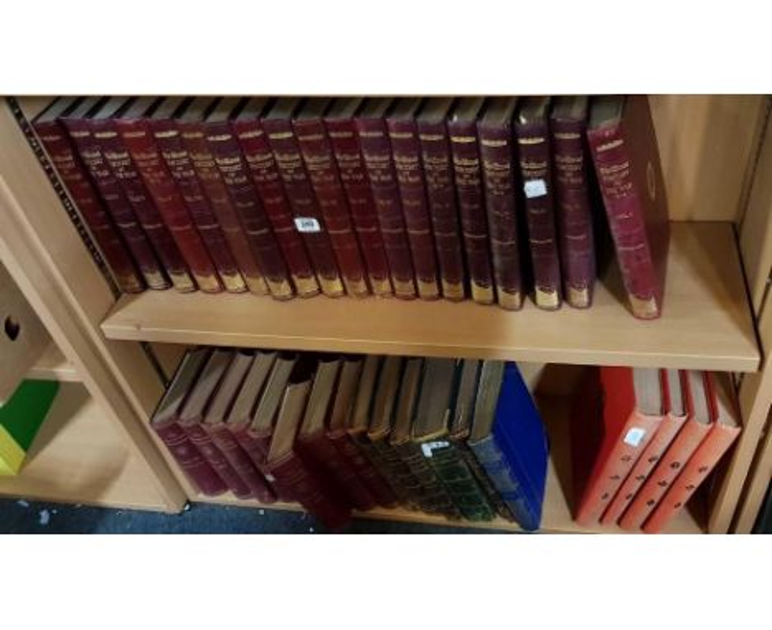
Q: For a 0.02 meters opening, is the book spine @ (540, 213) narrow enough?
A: No.
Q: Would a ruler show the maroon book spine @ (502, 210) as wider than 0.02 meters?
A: Yes.
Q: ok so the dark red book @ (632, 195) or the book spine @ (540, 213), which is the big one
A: dark red book
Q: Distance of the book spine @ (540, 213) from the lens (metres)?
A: 1.6
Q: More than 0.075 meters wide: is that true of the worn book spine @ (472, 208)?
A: No.
